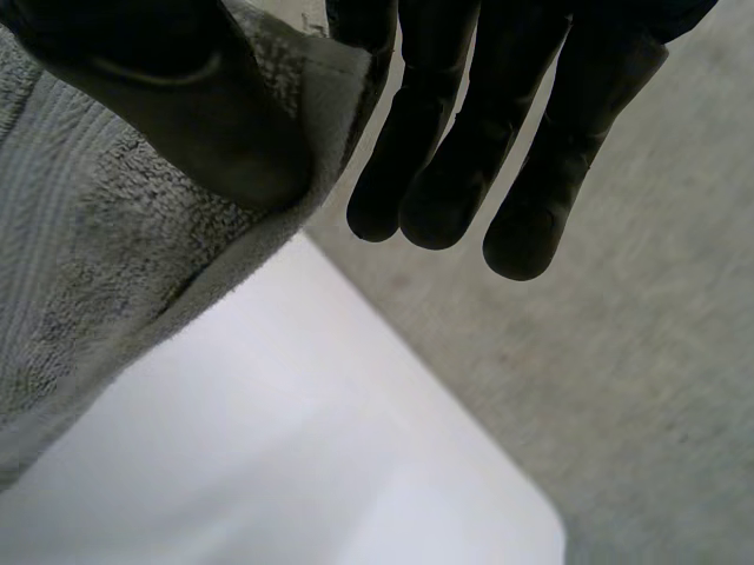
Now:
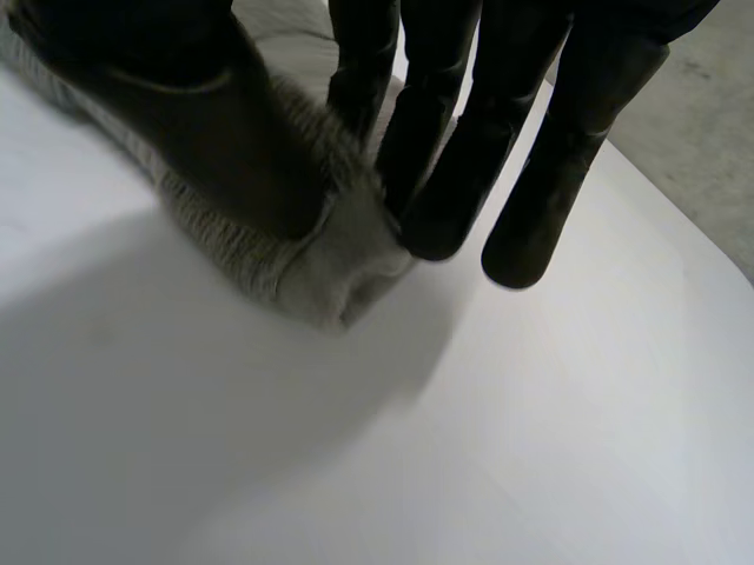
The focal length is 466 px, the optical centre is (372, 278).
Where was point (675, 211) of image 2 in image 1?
[502, 465]
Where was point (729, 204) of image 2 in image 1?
[544, 460]
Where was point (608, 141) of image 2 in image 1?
[455, 403]
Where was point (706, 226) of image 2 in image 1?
[531, 475]
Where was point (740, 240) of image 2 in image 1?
[555, 489]
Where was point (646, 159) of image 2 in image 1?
[484, 418]
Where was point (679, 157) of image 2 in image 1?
[506, 420]
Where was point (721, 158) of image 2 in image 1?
[533, 425]
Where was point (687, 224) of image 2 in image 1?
[510, 477]
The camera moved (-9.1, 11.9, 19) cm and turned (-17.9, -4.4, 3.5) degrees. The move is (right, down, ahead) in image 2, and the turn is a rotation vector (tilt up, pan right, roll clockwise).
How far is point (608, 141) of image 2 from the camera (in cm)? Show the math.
Match in image 1: (455, 403)
Lens distortion: small
Without the rotation = (455, 403) rotated by (17.9, 4.4, -3.5) degrees = (492, 249)
Disparity in x = 492 - 608 = -116 px
Pixels from centre = 492 - 372 = 120 px
Depth = (focal length × move right - pixels from centre × move ahead) / disparity = (466 × (-9.1) - 120 × 19) / (-116) = (-4240.6 - 2280) / (-116) = -6520.6 / (-116) = 56.2 cm
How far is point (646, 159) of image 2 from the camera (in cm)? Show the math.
Match in image 1: (484, 418)
Lens distortion: small
Without the rotation = (484, 418) rotated by (17.9, 4.4, -3.5) degrees = (521, 262)
Disparity in x = 521 - 646 = -125 px
Pixels from centre = 521 - 372 = 149 px
Depth = (focal length × move right - pixels from centre × move ahead) / disparity = (466 × (-9.1) - 149 × 19) / (-125) = (-4240.6 - 2831) / (-125) = -7071.6 / (-125) = 56.6 cm
